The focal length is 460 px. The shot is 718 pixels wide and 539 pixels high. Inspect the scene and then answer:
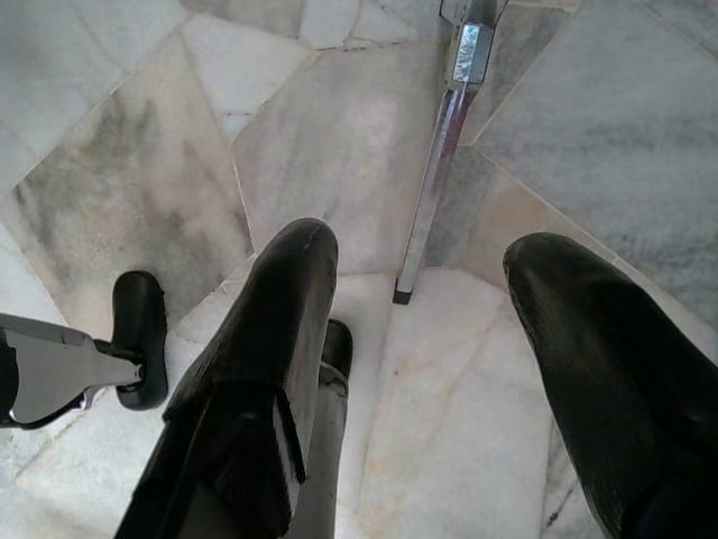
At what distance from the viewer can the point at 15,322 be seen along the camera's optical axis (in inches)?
15.11

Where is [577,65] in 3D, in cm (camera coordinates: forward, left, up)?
(62.9, -30.5, 27.6)

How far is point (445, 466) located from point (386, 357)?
17.4 cm

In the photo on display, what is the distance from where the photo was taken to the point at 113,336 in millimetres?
615

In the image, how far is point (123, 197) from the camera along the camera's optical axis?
2.127 ft

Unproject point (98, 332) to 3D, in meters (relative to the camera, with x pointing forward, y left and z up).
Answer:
(0.649, 0.376, -0.100)

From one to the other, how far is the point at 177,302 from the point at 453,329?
15.45 inches

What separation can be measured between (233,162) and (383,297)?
0.285m

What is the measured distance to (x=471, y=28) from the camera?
0.906 ft

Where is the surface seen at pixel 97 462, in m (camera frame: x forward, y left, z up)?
(0.649, 0.378, -0.286)

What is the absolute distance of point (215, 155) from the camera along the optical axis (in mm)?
645

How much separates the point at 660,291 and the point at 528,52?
38.1cm

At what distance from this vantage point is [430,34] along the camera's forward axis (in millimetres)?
635

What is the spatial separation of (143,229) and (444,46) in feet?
1.646

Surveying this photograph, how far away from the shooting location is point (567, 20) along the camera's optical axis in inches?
24.80

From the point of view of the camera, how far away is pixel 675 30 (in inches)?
24.66

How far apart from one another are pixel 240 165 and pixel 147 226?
0.160m

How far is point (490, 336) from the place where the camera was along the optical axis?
62.6cm

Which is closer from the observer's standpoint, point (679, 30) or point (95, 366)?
point (95, 366)

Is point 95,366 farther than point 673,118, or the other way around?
point 673,118
